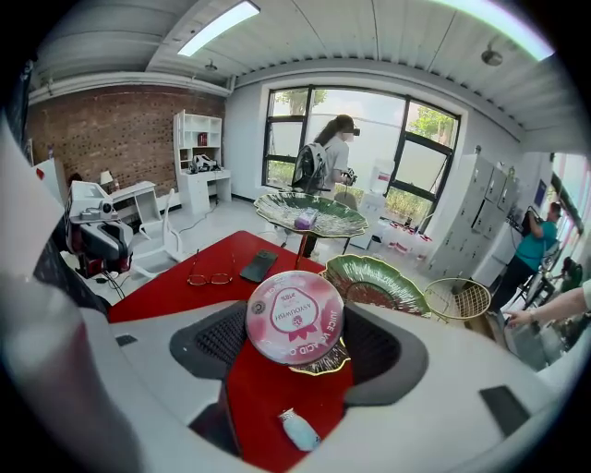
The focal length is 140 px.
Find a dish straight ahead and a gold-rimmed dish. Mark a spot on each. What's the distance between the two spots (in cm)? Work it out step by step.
Dish straight ahead: pixel (269, 208), depth ≈ 20.3 cm
Gold-rimmed dish: pixel (325, 363), depth ≈ 20.5 cm
Gap in the image plane ≈ 29.7 cm
Depth gap = 20.5 - 20.3 = 0.2 cm
Straight-line distance = √(gap in the image plane² + depth gap²) = √(29.7² + 0.2²) = 29.7 cm
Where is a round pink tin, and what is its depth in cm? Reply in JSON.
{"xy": [294, 317], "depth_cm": 8.1}
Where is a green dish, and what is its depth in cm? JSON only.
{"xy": [374, 282], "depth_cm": 21.6}
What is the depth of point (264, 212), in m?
0.18
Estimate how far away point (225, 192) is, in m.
3.11
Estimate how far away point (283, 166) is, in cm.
294.7
